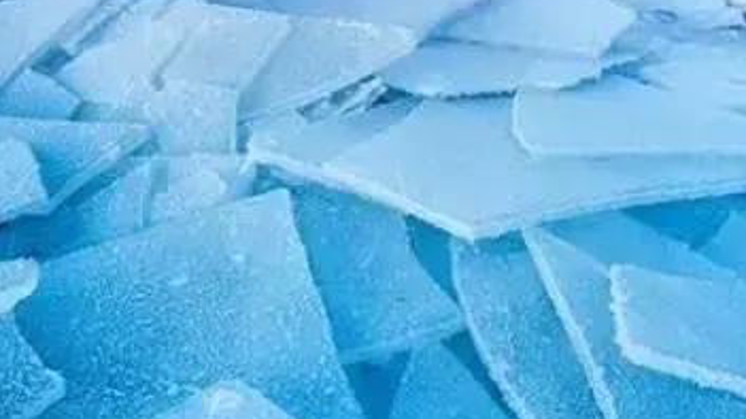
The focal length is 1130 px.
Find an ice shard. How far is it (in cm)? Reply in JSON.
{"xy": [185, 328], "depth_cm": 167.1}
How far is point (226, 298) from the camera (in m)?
1.698
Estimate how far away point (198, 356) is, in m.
1.639
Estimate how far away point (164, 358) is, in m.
1.636
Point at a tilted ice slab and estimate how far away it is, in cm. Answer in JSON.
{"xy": [506, 166], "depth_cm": 190.7}
